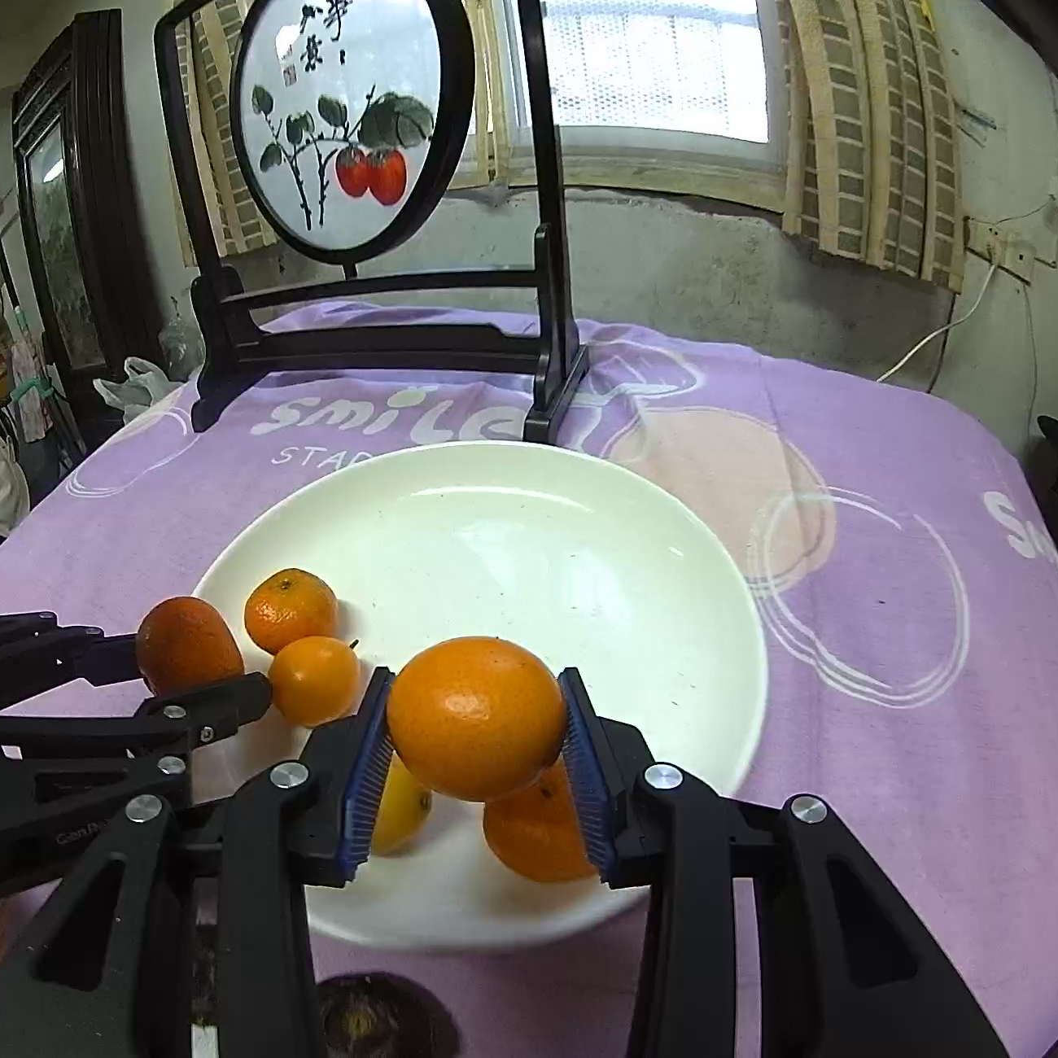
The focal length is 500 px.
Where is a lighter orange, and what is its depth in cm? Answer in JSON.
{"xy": [475, 717], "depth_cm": 9.1}
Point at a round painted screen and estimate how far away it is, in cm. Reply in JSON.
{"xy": [353, 131], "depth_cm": 24.9}
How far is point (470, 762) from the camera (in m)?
0.090
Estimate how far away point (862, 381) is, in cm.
34.1
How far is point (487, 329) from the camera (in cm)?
35.3
